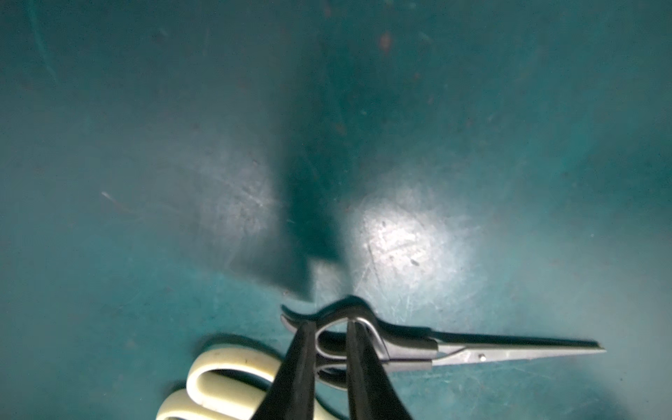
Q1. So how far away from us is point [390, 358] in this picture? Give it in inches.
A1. 4.6

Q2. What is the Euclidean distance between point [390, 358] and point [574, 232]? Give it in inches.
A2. 3.7

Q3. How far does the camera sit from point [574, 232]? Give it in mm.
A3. 93

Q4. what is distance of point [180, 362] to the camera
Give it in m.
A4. 0.123

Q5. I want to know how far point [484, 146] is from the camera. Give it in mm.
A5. 78

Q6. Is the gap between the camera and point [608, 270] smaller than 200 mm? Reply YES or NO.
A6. YES

